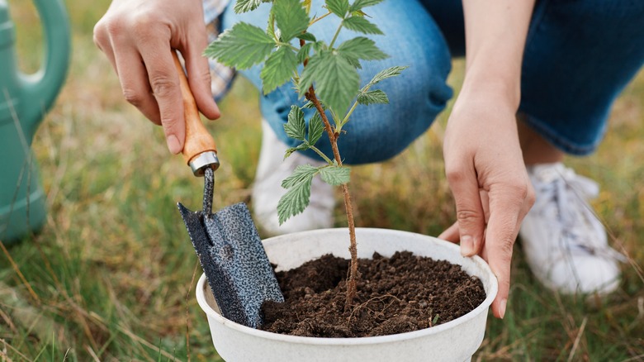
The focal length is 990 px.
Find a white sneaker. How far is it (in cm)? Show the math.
Position in the image: (567, 234)
Edge pixels: (542, 164), (587, 292)
Span in pixels = sqrt((587 - 542)^2 + (292 - 164)^2) = 136 px
Physical span: about 16.5 cm
Distance = focal length * physical span / span in pixels = 990 * 16.5 / 136 = 120.1 cm
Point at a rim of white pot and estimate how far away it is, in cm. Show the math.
Position in the image: (354, 339)
Edge pixels: (210, 316), (495, 294)
Span in pixels = sqrt((495 - 210)^2 + (316 - 294)^2) = 286 px
Physical span: about 20.8 cm
Distance = focal length * physical span / span in pixels = 990 * 20.8 / 286 = 72.0 cm
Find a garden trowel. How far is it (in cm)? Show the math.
Position in the image: (224, 232)
Edge pixels: (172, 51), (254, 326)
Span in pixels = sqrt((254 - 172)^2 + (326 - 51)^2) = 287 px
Physical span: about 24.1 cm
Distance = focal length * physical span / span in pixels = 990 * 24.1 / 287 = 83.1 cm
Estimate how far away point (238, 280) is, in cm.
82.3
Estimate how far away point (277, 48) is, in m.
0.704
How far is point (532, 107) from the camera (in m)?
1.258
